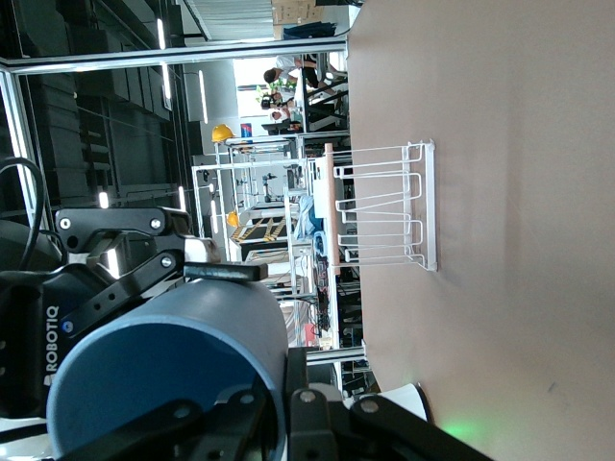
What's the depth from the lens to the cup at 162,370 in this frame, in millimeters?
179 millimeters.
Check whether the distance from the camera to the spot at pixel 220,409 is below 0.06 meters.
No.
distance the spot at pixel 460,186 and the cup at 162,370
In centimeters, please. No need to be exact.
51 centimeters.
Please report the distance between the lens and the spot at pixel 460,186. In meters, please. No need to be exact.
0.57 meters.
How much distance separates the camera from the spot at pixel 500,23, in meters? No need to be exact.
0.43 meters.
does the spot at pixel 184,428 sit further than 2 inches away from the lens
Yes.
